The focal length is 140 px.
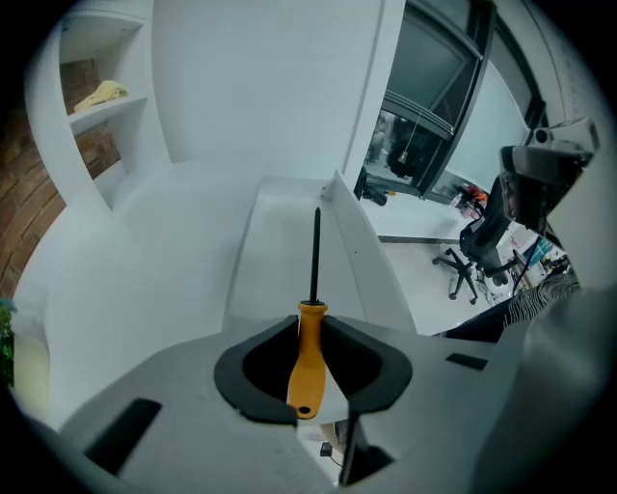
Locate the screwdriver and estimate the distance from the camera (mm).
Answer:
[308, 352], 94 mm

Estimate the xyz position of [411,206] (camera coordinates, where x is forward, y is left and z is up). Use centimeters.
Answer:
(106.9, -88.0, 32.3)

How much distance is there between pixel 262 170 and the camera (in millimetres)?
377

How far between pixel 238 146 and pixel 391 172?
1287 mm

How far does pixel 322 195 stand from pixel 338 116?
432 mm

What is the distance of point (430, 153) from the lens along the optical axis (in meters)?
0.987

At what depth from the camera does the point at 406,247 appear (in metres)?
1.228

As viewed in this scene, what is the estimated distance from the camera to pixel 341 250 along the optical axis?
37.7 centimetres

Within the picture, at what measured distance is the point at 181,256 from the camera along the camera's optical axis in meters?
0.169

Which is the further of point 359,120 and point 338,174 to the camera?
point 359,120

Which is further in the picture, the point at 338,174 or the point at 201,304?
the point at 338,174

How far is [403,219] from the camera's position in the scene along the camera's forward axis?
103.7 cm

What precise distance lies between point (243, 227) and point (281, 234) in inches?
6.71

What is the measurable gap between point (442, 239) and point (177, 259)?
203.8 centimetres

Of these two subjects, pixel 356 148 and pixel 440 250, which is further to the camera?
pixel 440 250

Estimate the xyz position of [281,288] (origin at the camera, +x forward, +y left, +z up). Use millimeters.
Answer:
(292, 55, -90)

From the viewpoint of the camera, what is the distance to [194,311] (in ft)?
0.424

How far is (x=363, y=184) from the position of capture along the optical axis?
887 millimetres
